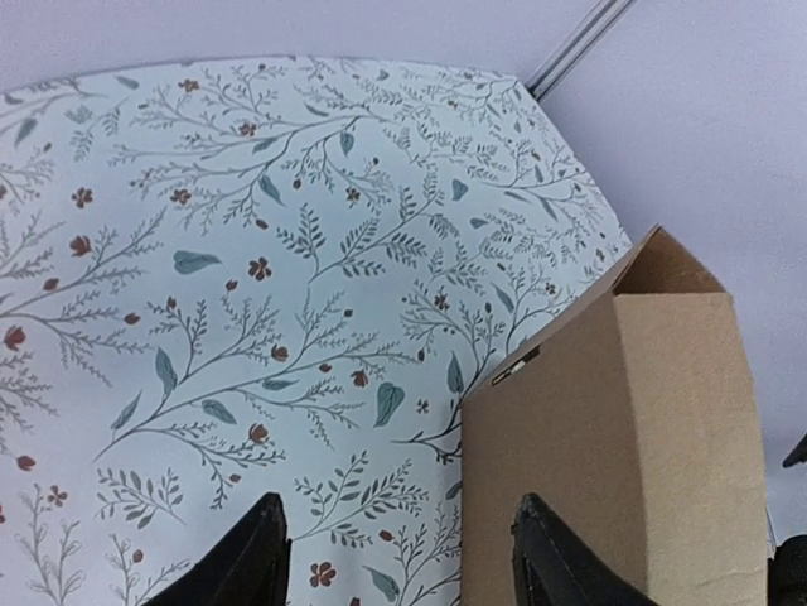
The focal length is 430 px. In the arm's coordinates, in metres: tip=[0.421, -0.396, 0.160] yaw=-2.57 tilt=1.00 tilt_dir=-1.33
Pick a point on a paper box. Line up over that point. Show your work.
Paper box: at (621, 415)
Where the gripper would land: (273, 504)
Error right in the picture ≈ 0.087 m
Error up in the picture ≈ 0.030 m
Picture right, in the arm's axes = (cos(yaw), sin(yaw)) = (cos(-2.57), sin(-2.57)) = (-0.841, -0.541)
Picture up, in the arm's axes = (-sin(yaw), cos(yaw)) = (0.541, -0.841)
Move = error right · picture right + error up · picture up = 0.087 · (-0.841, -0.541) + 0.030 · (0.541, -0.841) = (-0.057, -0.072) m
New position = tip + move = (0.421, -0.396) + (-0.057, -0.072) = (0.364, -0.468) m
Distance to move = √((-0.057)² + (-0.072)²) = 0.092 m
Lined up before moving (within 0.02 m)? 0.092 ≥ 0.02, so no
